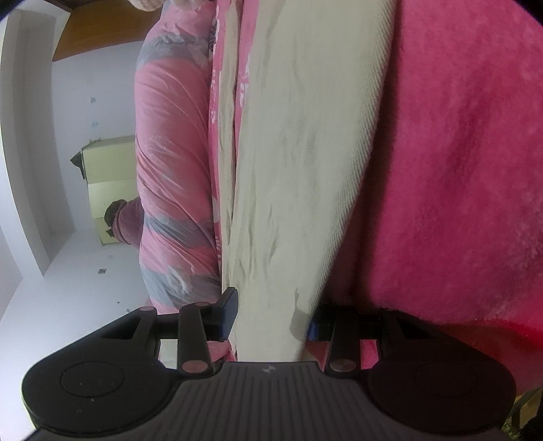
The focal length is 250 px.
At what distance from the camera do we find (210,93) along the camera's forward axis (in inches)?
26.73

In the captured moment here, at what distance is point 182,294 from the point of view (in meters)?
0.84

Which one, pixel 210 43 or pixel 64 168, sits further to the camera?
pixel 64 168

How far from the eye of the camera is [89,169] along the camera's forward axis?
1838 millimetres

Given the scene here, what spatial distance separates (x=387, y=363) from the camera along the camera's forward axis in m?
0.05

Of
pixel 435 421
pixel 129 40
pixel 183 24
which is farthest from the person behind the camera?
pixel 129 40

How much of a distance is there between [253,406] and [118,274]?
7.721 feet

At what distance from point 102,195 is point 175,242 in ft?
5.81

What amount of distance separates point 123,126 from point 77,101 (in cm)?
65.5

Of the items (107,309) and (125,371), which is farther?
(107,309)

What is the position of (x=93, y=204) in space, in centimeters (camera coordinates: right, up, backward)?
(-168.8, 28.4, -199.1)

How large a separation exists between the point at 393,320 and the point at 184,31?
929 mm

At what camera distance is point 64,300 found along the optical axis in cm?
156.6

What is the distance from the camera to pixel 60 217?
2295mm

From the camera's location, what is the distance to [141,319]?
0.08 metres

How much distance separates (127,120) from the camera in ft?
6.69

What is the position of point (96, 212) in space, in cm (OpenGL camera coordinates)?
(-167.2, 21.2, -203.4)
